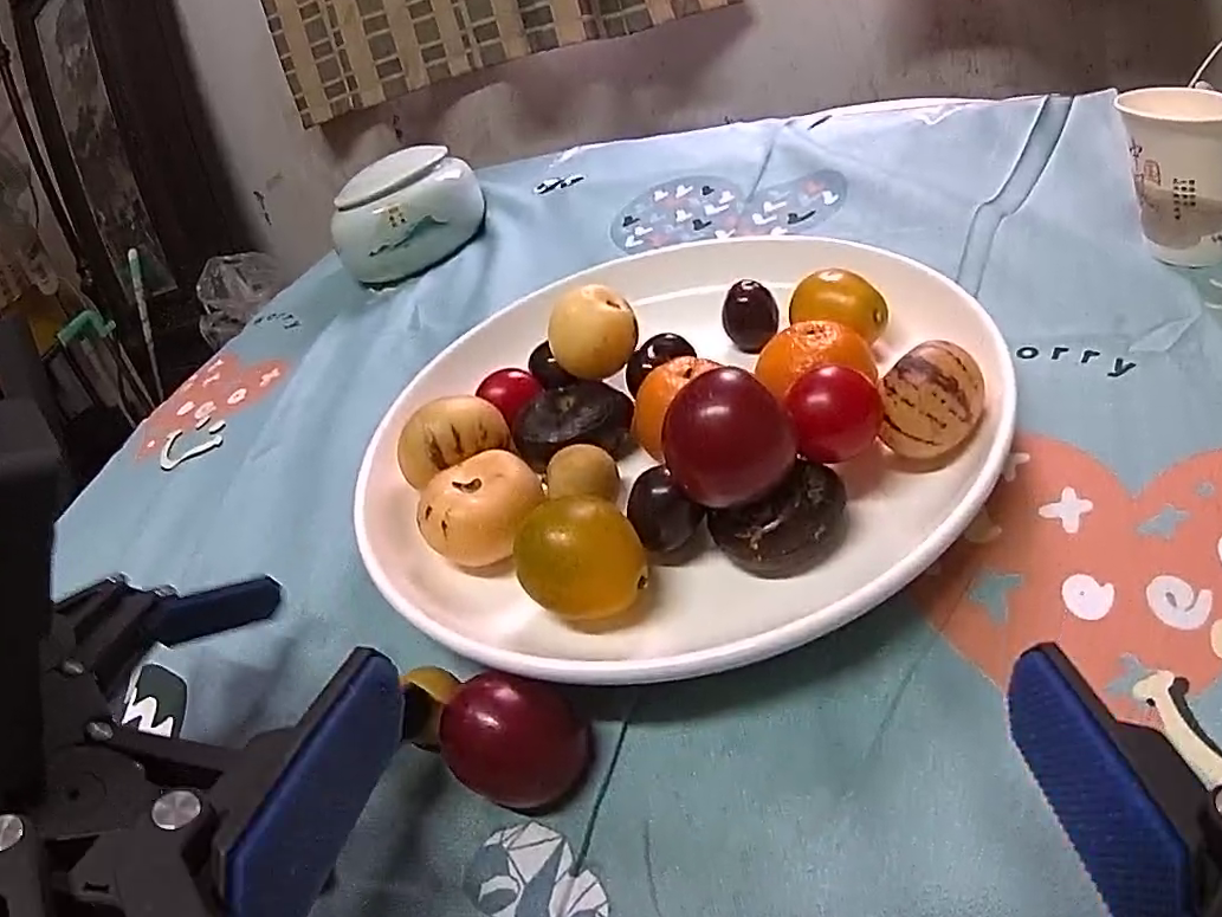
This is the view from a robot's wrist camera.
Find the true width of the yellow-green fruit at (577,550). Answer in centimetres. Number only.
4.1

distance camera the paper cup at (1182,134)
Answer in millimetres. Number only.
271

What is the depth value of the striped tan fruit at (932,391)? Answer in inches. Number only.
8.8

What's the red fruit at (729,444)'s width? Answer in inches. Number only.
1.4

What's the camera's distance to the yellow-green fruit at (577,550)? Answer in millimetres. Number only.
209

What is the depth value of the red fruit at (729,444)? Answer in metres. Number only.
0.202

